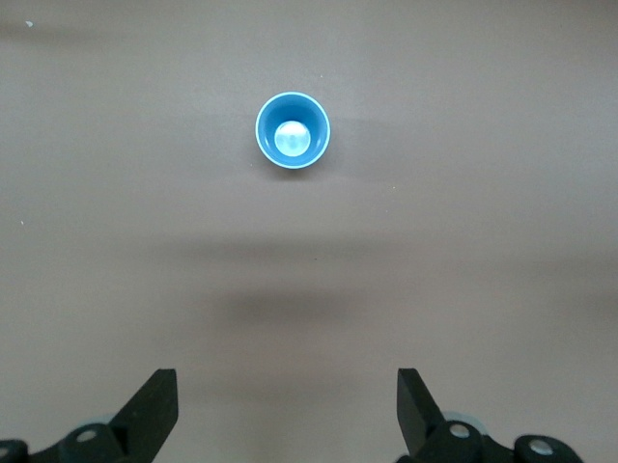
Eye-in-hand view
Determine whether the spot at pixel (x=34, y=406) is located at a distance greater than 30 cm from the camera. Yep.
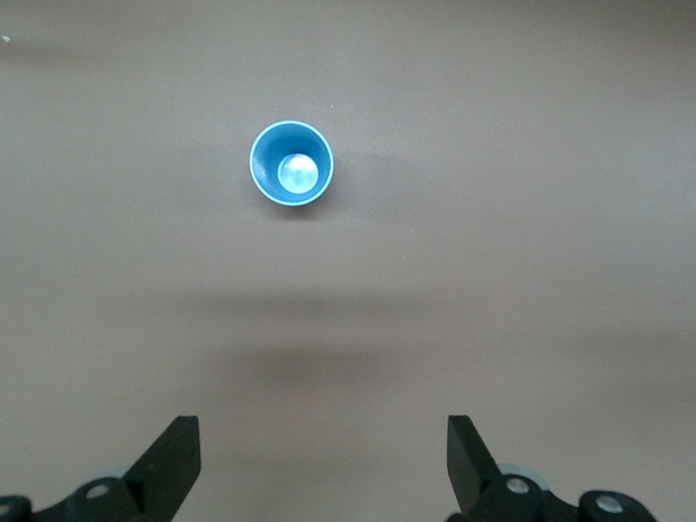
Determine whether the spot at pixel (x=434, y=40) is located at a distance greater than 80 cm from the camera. Nope.
